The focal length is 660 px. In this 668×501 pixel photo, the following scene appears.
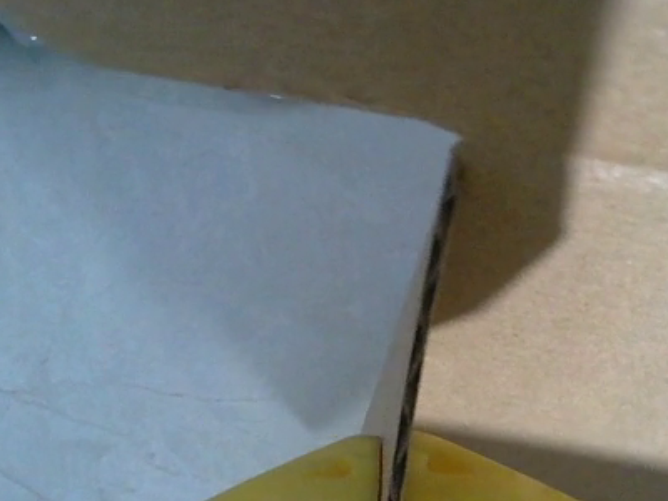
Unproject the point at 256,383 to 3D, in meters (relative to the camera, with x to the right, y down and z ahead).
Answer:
(-0.024, 0.042, 0.212)

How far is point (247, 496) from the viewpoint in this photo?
74mm

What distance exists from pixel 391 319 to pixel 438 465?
0.14 meters

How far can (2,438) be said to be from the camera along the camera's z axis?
0.668ft

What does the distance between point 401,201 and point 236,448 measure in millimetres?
95

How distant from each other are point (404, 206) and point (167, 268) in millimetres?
79

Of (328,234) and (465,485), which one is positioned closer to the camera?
(465,485)

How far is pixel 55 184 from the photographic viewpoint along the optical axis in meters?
0.21

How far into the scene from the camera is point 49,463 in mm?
205

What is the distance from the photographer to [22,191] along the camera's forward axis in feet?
0.67

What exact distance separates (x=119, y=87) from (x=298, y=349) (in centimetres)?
10.0

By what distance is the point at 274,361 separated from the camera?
0.699 feet

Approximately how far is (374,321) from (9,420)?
0.375 feet

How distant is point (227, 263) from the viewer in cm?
21.2

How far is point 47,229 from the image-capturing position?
0.20m

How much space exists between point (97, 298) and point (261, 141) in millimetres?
70

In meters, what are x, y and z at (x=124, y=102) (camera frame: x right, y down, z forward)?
(-0.065, -0.046, 0.208)

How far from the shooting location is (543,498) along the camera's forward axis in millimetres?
71

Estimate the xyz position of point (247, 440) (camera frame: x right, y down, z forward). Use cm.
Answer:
(-2.7, 6.0, 21.2)

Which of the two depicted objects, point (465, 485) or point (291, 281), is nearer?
point (465, 485)

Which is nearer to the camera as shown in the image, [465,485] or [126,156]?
[465,485]
